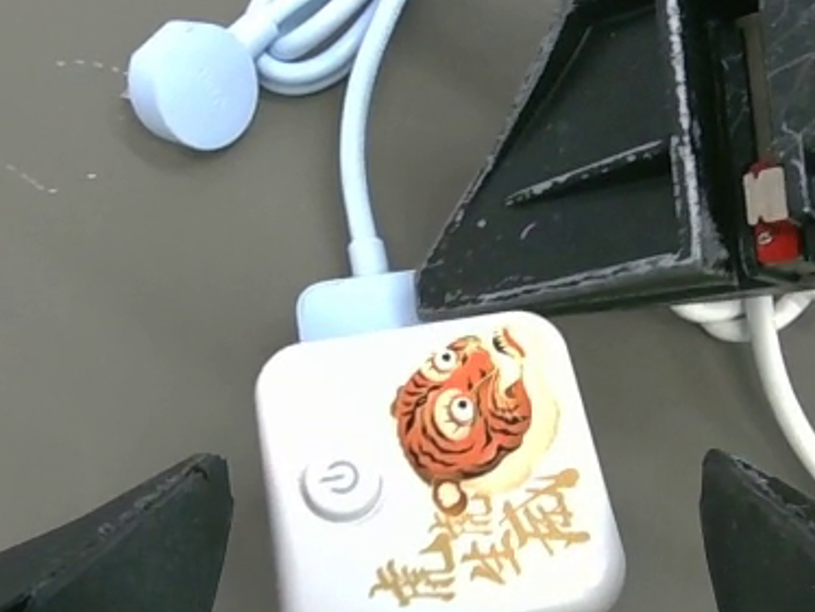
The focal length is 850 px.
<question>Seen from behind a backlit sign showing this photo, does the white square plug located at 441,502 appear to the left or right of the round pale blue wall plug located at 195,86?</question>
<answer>left</answer>
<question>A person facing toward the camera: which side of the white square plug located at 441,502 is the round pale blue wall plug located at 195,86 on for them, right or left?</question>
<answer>right</answer>
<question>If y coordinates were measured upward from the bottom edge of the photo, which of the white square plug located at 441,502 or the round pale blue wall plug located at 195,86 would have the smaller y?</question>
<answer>the white square plug</answer>
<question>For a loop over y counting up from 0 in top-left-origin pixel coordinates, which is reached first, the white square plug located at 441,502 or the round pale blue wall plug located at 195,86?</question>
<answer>the round pale blue wall plug</answer>
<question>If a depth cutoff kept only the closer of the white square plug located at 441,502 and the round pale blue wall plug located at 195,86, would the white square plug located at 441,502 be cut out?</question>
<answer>no</answer>
